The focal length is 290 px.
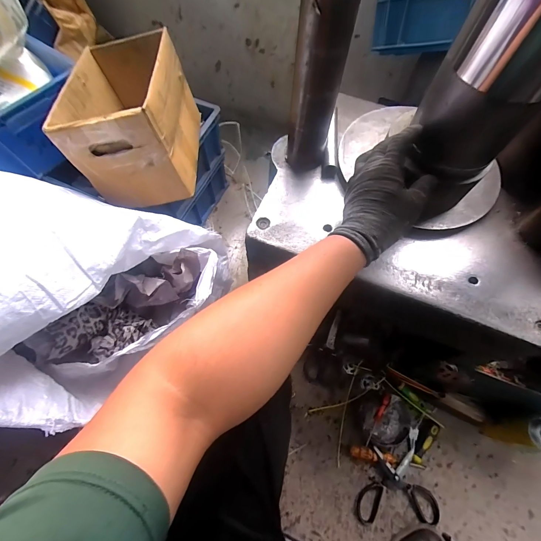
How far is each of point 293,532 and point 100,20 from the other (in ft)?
5.517

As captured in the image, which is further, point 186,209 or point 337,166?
point 186,209

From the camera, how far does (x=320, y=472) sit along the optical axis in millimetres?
694

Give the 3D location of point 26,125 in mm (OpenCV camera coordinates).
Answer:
(-505, -300, 597)

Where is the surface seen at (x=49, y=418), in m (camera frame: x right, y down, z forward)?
(-0.308, 0.206, 0.402)

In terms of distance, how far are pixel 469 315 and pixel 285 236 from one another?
0.284m

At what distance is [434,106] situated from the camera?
35.4 cm

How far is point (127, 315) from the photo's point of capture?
603mm

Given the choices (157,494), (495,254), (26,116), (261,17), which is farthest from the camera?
(261,17)

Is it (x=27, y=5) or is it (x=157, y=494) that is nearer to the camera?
(x=157, y=494)

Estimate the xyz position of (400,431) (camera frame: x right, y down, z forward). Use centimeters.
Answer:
(30.8, 38.4, 68.7)

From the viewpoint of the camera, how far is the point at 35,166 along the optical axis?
2.161 ft

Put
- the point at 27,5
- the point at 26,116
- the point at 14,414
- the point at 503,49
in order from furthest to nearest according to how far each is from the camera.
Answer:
the point at 27,5 > the point at 26,116 > the point at 14,414 > the point at 503,49

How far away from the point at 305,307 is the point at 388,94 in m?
0.902

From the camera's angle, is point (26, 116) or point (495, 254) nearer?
point (495, 254)

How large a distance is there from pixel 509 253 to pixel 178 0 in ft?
3.806

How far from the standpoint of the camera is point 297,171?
1.667 feet

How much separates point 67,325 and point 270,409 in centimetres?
40.2

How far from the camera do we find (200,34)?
98.6 cm

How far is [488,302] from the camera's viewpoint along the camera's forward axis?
41.4 centimetres

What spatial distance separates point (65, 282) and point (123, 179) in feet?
0.830

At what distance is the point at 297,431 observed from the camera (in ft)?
2.379

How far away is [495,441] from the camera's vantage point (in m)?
0.724
